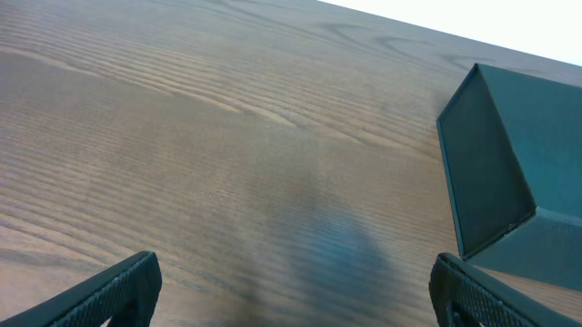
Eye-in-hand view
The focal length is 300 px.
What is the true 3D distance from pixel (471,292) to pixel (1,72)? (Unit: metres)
Around 0.433m, point to point.
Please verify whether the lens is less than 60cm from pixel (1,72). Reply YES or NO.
YES
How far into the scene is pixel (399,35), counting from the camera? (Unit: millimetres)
It's about 501mm away.
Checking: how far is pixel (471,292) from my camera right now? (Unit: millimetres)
Estimated at 74mm.
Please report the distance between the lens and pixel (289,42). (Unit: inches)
The camera is 16.9in from pixel (289,42).
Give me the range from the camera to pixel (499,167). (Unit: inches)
Close to 8.9in.
